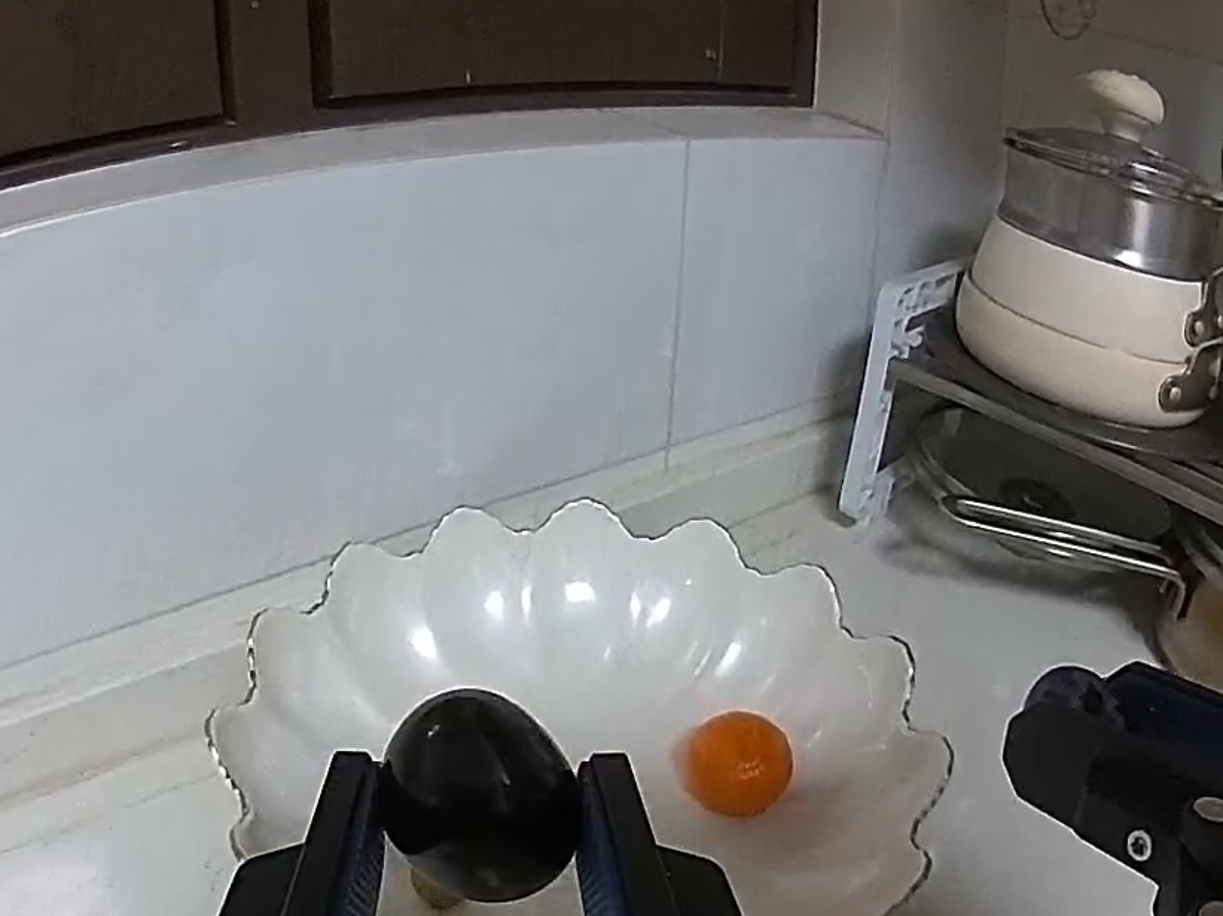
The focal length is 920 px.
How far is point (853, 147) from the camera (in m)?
0.502
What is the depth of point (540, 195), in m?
0.408
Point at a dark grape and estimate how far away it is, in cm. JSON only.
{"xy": [479, 802], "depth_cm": 11.2}
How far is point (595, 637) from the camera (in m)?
0.451
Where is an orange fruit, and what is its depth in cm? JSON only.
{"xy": [737, 762], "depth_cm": 35.9}
